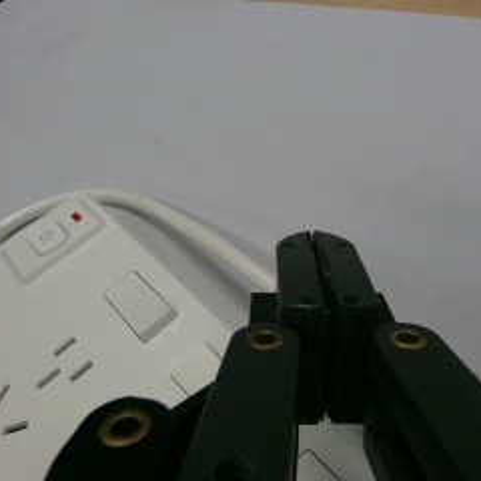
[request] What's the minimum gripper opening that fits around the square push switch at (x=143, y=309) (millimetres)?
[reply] 13 mm
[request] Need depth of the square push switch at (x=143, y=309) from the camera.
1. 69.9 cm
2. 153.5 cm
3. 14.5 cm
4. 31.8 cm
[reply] 3.
